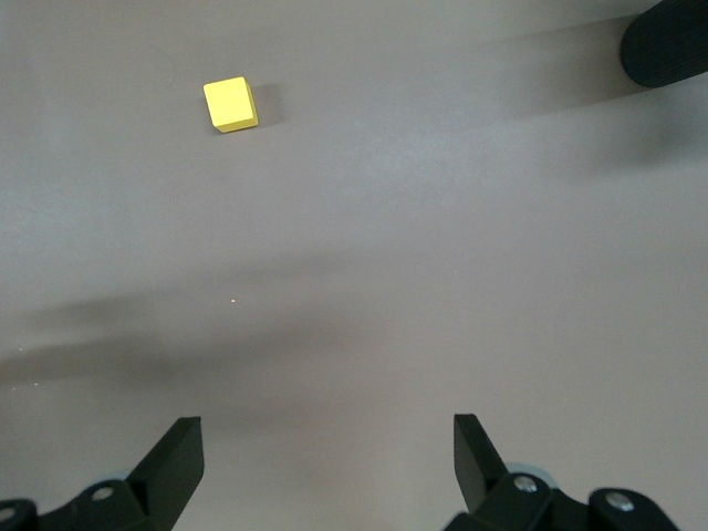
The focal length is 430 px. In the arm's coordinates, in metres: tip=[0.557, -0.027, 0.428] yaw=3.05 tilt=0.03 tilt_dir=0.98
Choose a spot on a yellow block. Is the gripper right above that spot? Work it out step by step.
Yellow block: at (229, 99)
Spot straight below the gripper: (349, 268)
Offset right in the picture ≈ -0.137 m
Offset up in the picture ≈ 0.210 m
Picture right, in the arm's axes = (cos(yaw), sin(yaw)) = (cos(3.05), sin(3.05)) = (-0.996, 0.091)
Picture up, in the arm's axes = (-sin(yaw), cos(yaw)) = (-0.091, -0.996)
Move = offset right × picture right + offset up × picture up = -0.137 × (-0.996, 0.091) + 0.210 × (-0.091, -0.996) = (0.117, -0.222) m
Goal = tip + move = (0.557, -0.027) + (0.117, -0.222) = (0.674, -0.249) m
Length of the move = √(0.117² + (-0.222)²) = 0.251 m
Lined up (within 0.02 m)? 0.251 ≥ 0.02, so no
